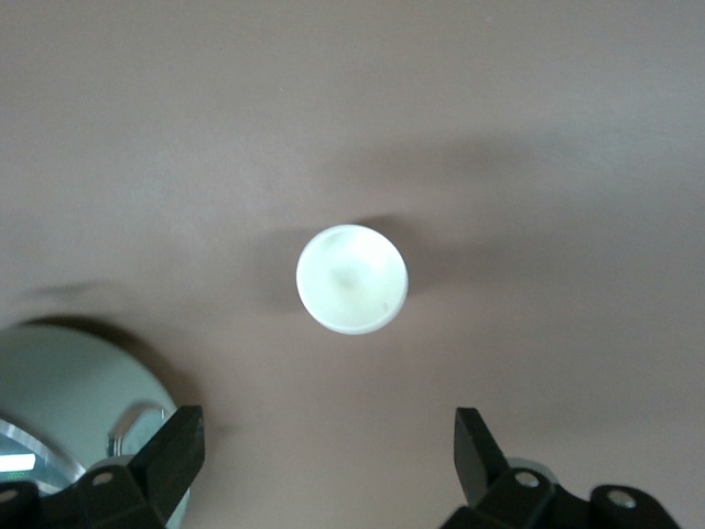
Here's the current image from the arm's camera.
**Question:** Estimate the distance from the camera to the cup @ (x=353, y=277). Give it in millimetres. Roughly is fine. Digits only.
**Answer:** 299

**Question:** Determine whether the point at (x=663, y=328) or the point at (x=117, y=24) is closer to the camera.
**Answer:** point at (x=117, y=24)

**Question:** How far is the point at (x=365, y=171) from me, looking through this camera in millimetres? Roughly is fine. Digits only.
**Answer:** 364

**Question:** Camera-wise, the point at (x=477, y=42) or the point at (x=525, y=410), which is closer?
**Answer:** point at (x=477, y=42)

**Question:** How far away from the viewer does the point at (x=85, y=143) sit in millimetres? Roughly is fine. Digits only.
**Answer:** 359

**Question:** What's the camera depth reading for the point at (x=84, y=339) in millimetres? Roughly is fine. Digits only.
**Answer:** 364

